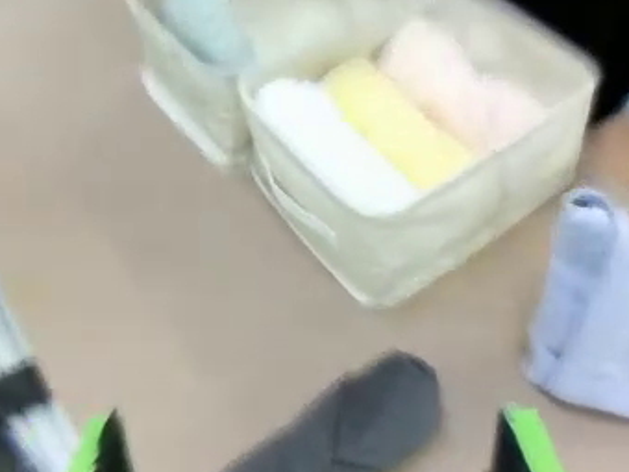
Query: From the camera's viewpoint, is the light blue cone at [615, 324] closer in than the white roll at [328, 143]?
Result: Yep.
